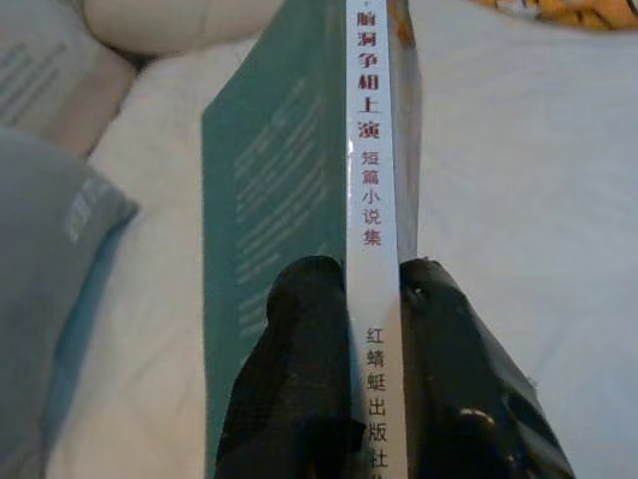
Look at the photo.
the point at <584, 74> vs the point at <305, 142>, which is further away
the point at <584, 74>

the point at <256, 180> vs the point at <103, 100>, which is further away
the point at <103, 100>

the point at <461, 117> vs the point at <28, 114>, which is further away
the point at <28, 114>

